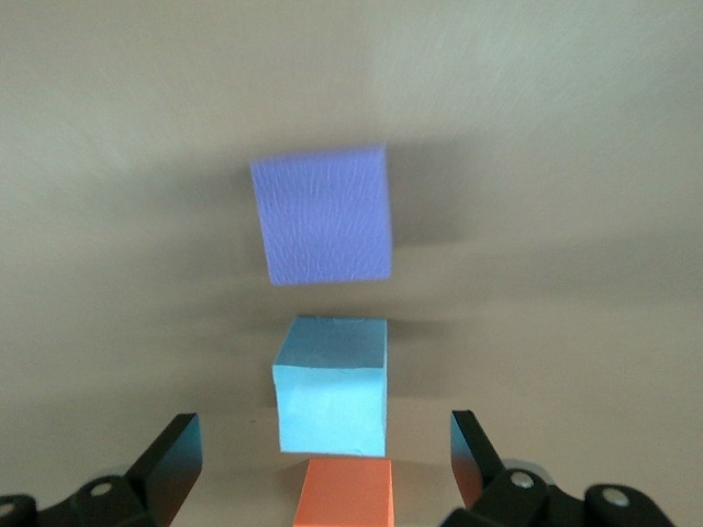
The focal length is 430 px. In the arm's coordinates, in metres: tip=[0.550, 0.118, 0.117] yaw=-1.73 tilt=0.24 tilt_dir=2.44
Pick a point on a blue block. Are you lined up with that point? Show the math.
Blue block: at (331, 367)
Spot straight below the gripper: (358, 299)
Error right in the picture ≈ -0.009 m
Error up in the picture ≈ -0.016 m
Picture right, in the arm's axes = (cos(yaw), sin(yaw)) = (cos(-1.73), sin(-1.73)) = (-0.159, -0.987)
Picture up, in the arm's axes = (-sin(yaw), cos(yaw)) = (0.987, -0.159)
Move = error right · picture right + error up · picture up = -0.009 · (-0.159, -0.987) + (-0.016) · (0.987, -0.159) = (-0.014, 0.011) m
Target = tip + move = (0.550, 0.118) + (-0.014, 0.011) = (0.536, 0.129) m
Distance to move = √((-0.014)² + 0.011²) = 0.018 m
Lined up (within 0.02 m)? 0.018 < 0.02, so yes
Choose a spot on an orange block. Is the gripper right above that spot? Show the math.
Orange block: at (347, 491)
Spot straight below the gripper: (358, 299)
Error right in the picture ≈ -0.007 m
Error up in the picture ≈ -0.139 m
Picture right, in the arm's axes = (cos(yaw), sin(yaw)) = (cos(-1.73), sin(-1.73)) = (-0.159, -0.987)
Picture up, in the arm's axes = (-sin(yaw), cos(yaw)) = (0.987, -0.159)
Move = error right · picture right + error up · picture up = -0.007 · (-0.159, -0.987) + (-0.139) · (0.987, -0.159) = (-0.136, 0.029) m
Target = tip + move = (0.550, 0.118) + (-0.136, 0.029) = (0.414, 0.147) m
Distance to move = √((-0.136)² + 0.029²) = 0.139 m
Lined up (within 0.02 m)? 0.139 ≥ 0.02, so no
